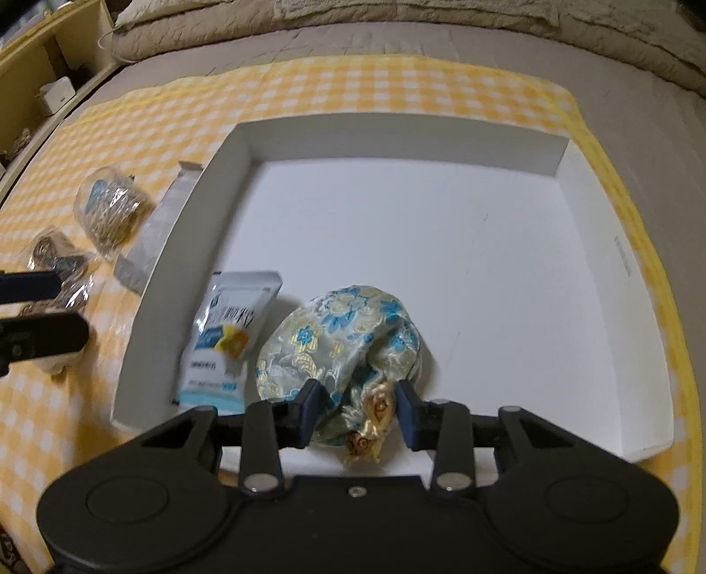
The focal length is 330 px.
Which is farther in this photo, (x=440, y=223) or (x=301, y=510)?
(x=440, y=223)

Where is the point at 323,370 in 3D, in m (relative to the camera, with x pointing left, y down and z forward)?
(0.018, 0.030, 0.156)

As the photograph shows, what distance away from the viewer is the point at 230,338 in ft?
0.58

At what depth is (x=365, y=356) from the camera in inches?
6.32

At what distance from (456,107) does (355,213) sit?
0.22 metres

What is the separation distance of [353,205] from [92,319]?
0.841 feet

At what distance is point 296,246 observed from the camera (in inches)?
9.52

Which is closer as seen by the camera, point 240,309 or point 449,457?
point 449,457

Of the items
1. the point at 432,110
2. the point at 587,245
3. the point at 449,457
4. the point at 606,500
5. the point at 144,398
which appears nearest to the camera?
the point at 606,500

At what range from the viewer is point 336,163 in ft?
0.93

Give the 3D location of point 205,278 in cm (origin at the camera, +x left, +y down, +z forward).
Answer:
(11.7, -2.2, 23.0)

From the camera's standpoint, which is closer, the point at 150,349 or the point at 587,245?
the point at 150,349

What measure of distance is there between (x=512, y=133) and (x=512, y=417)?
0.26 m

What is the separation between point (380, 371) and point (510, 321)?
0.340 feet

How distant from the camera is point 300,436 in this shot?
9.8 centimetres

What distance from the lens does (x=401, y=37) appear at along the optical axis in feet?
1.54

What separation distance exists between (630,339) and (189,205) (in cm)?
32.4

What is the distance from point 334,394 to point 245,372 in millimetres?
62

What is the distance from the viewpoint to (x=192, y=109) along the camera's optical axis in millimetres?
389

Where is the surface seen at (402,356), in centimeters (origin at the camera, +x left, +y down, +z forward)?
(-2.1, 2.5, 16.4)

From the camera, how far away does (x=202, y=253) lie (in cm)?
22.7

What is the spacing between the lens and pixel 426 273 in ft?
0.74

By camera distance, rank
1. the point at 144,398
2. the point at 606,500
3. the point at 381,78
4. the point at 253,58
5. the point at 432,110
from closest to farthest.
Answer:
the point at 606,500, the point at 144,398, the point at 432,110, the point at 381,78, the point at 253,58
